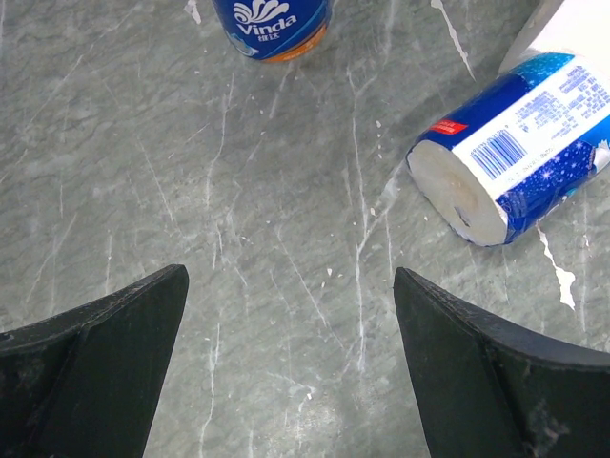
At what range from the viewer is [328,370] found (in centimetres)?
33.3

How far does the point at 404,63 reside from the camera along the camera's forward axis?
354 millimetres

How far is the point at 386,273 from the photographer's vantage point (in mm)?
338

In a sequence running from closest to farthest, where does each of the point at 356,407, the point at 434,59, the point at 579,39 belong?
the point at 579,39 → the point at 356,407 → the point at 434,59

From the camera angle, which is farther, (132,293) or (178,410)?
(178,410)

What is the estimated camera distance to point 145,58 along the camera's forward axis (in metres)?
0.361

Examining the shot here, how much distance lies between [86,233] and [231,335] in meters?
0.167

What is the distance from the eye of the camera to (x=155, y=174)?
35.1cm

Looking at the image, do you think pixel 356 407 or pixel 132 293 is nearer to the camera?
pixel 132 293

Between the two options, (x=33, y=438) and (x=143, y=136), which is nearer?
(x=33, y=438)

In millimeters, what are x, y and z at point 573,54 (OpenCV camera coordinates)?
(182, -120, 250)

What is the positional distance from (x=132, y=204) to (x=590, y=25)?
391mm

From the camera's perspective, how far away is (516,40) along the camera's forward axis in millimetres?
324

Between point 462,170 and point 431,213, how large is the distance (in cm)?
9.7

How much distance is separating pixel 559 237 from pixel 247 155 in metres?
0.296

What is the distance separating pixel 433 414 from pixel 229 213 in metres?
0.269

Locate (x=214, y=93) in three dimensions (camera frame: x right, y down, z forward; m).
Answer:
(-0.085, -0.133, 0.357)

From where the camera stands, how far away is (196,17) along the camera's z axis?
1.193 feet

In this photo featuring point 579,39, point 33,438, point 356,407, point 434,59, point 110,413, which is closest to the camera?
point 33,438

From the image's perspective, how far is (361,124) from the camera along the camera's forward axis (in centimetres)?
35.0

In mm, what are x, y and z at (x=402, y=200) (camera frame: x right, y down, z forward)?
(91, -28, 343)

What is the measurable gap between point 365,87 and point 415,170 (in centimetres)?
9.7

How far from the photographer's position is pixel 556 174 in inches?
9.46
